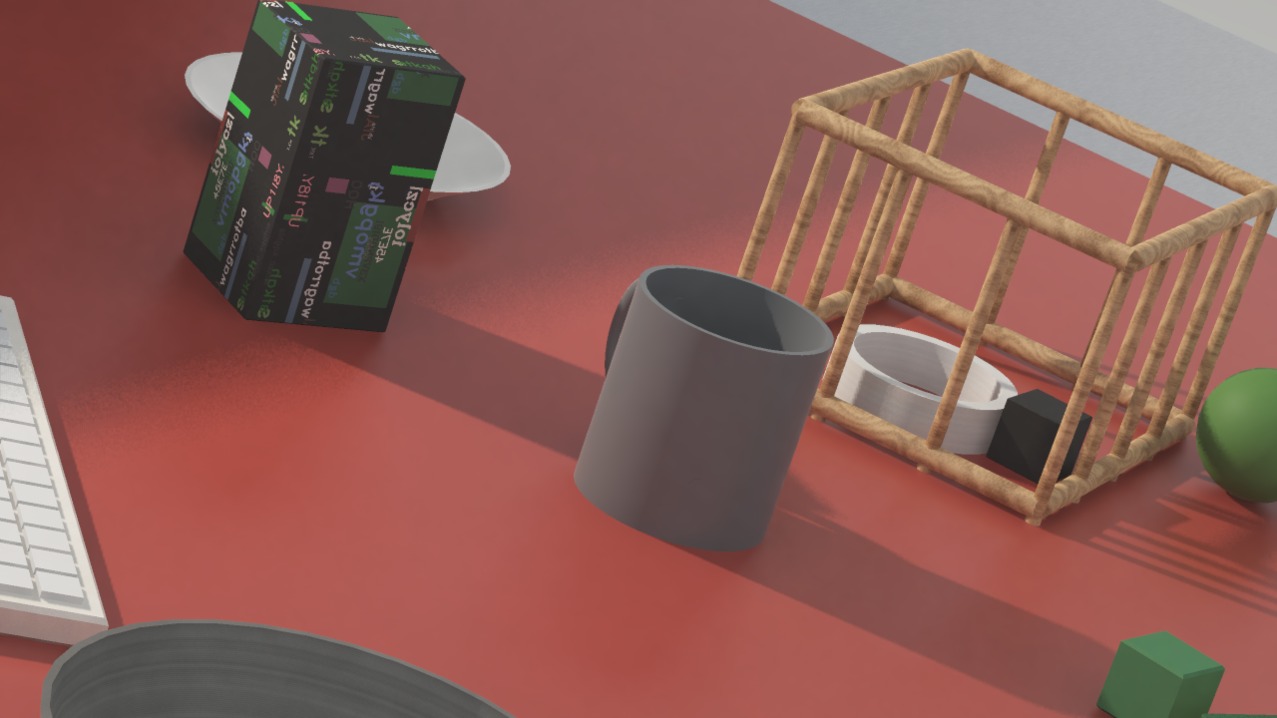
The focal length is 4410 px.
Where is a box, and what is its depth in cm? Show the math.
Pixel: (322, 166)
Edges: (277, 322), (369, 13)
Apparent size = sqrt((369 - 277)^2 + (322 - 13)^2) = 322 px
Actual size ≈ 14.9 cm
Distance = focal length * actual size / apparent size = 4410 * 14.9 / 322 = 204.1 cm
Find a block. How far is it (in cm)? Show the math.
Pixel: (1159, 679)
Edges: (1113, 664), (1211, 702)
Apparent size = sqrt((1211 - 1113)^2 + (702 - 664)^2) = 105 px
Actual size ≈ 4.6 cm
Distance = focal length * actual size / apparent size = 4410 * 4.6 / 105 = 193.2 cm
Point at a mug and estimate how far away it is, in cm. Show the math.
Pixel: (700, 406)
Edges: (606, 374), (797, 442)
Apparent size = sqrt((797 - 606)^2 + (442 - 374)^2) = 203 px
Actual size ≈ 8.7 cm
Distance = focal length * actual size / apparent size = 4410 * 8.7 / 203 = 189.0 cm
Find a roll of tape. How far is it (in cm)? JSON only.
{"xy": [926, 370], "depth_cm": 218.2}
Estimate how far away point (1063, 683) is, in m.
1.886
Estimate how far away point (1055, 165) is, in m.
2.637
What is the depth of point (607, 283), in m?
2.182
